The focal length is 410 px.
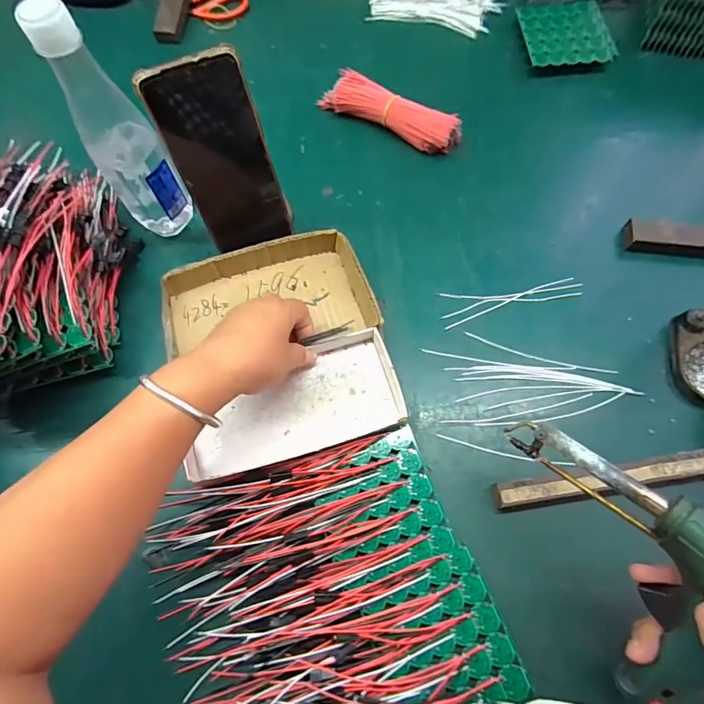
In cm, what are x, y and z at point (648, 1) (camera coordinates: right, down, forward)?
(35.8, -41.8, 52.8)

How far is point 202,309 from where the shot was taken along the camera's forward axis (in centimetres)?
40.8

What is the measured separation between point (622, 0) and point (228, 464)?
2.467ft

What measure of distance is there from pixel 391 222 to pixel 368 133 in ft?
0.421

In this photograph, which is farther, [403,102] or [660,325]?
[403,102]

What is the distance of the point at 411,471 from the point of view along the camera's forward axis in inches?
13.36

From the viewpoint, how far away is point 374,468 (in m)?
0.342

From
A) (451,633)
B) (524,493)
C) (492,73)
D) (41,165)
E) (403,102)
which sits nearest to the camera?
(451,633)

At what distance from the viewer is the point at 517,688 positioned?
27.2 centimetres

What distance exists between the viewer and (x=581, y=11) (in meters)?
0.544

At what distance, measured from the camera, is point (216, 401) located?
271 mm

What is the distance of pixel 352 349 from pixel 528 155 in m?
0.314

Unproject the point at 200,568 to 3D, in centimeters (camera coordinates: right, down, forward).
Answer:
(-12.1, 17.4, 31.8)

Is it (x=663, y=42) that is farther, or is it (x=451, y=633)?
(x=663, y=42)

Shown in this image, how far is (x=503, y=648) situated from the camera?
28.3 cm

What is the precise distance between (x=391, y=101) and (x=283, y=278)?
0.778 ft

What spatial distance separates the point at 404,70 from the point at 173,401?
509 mm

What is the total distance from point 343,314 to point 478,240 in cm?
16.5

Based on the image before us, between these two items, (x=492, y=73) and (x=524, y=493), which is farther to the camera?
(x=492, y=73)

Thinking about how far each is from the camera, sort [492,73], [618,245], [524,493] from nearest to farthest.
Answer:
[524,493] < [618,245] < [492,73]

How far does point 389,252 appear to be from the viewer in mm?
438

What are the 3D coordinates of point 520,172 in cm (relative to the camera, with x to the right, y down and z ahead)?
(19.0, -19.9, 48.0)

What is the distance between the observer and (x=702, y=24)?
0.495 m
